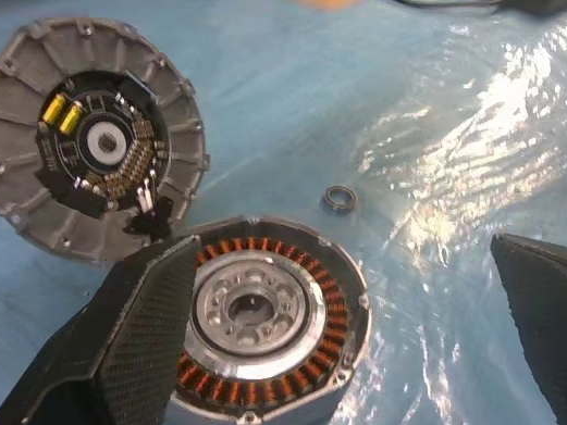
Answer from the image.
farther item, the surface at (516,302) vs the housing located at (267,328):
The housing located at (267,328)
depth of the surface at (153,109):
17.8 cm
further back: the lid located at (86,148) or the surface at (355,227):
The surface at (355,227)
distance camera to the surface at (315,196):
25.1 cm
